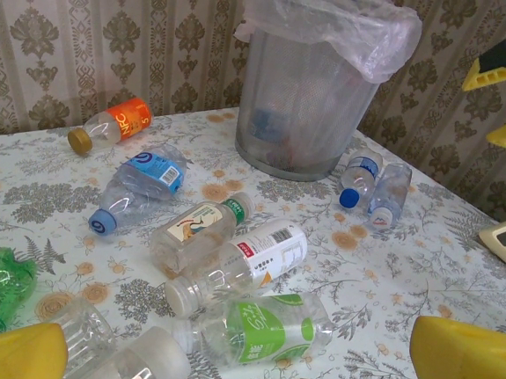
**With pixel x increasing to the right, is the image centre's x minus the blue-labelled bottle at (147, 180)'s x-coordinate negative or positive?
1) positive
2) negative**
1

**Coming at the blue-labelled bottle at (147, 180) from the side opposite the gripper: is that from the right or left in the image?
1) left
2) right**
1

